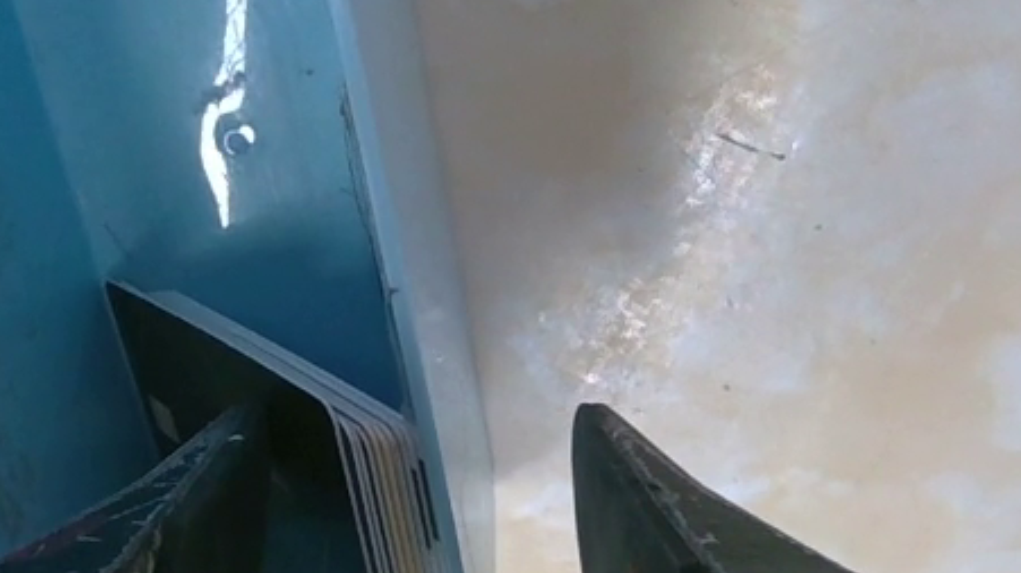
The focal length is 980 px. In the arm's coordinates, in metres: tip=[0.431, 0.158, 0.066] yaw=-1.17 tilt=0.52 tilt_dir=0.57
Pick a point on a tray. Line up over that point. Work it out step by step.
Tray: pixel (146, 10)
Going straight down, the gripper lands at: (423, 422)
Gap right in the image ≈ -0.055 m
Gap up in the image ≈ 0.056 m
Image right, in the arm's axes = (cos(yaw), sin(yaw)) = (cos(-1.17), sin(-1.17)) = (0.390, -0.921)
Image up, in the arm's axes = (-sin(yaw), cos(yaw)) = (0.921, 0.390)
Move = gap right × image right + gap up × image up = -0.055 × (0.390, -0.921) + 0.056 × (0.921, 0.390) = (0.030, 0.072) m
Goal = tip + move = (0.431, 0.158) + (0.030, 0.072) = (0.461, 0.230) m
Length of the move = √(0.030² + 0.072²) = 0.078 m
Lined up before the move (within 0.02 m)? 0.078 ≥ 0.02, so no
